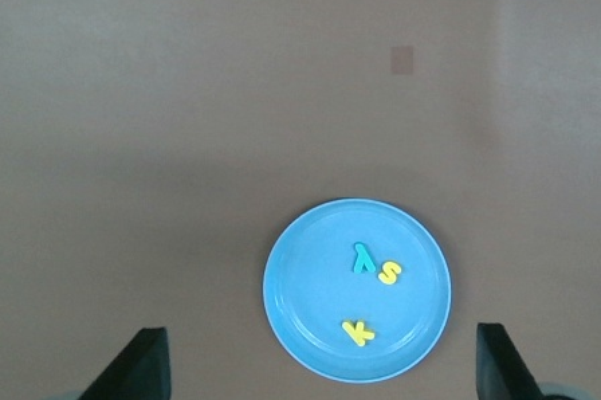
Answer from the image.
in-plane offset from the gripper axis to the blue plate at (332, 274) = 1.9 centimetres to the left, then 11.9 centimetres down.
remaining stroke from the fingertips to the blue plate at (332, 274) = 39.0 centimetres.
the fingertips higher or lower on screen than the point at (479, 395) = Higher.
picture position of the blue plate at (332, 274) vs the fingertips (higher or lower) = Higher.
